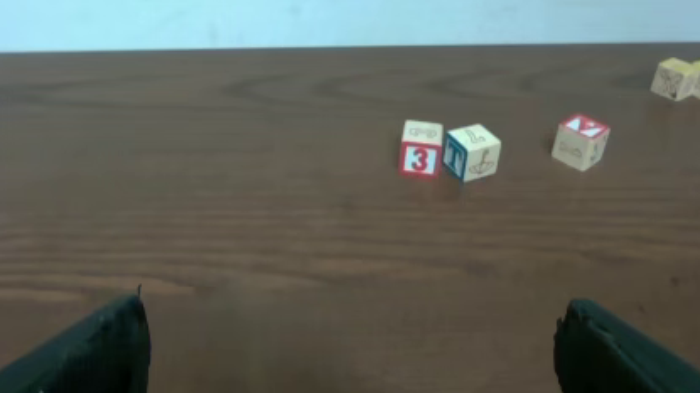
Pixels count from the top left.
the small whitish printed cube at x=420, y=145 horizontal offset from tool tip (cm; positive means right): +5
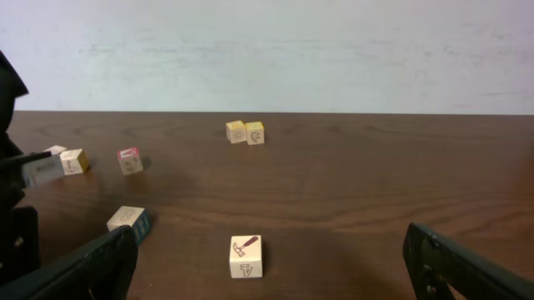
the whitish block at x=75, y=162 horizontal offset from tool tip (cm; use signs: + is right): -29
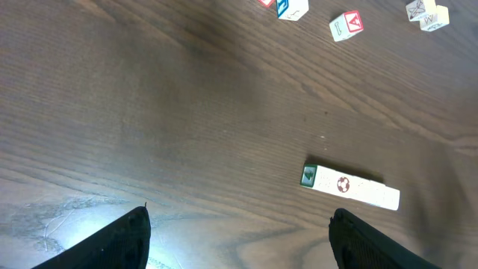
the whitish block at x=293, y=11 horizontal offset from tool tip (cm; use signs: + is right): +7
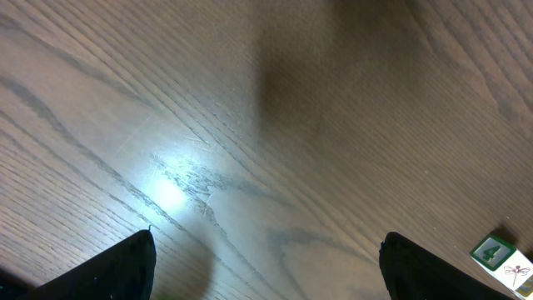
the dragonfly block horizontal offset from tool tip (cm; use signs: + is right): +21
